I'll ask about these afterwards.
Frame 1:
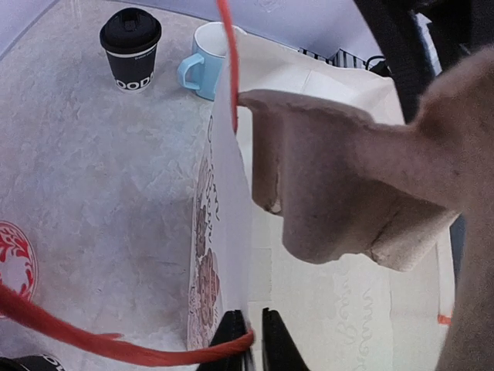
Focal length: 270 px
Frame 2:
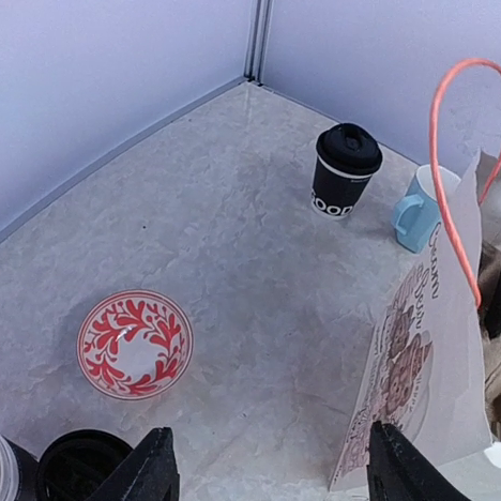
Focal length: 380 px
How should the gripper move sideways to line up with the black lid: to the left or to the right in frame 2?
right

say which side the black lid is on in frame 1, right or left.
left

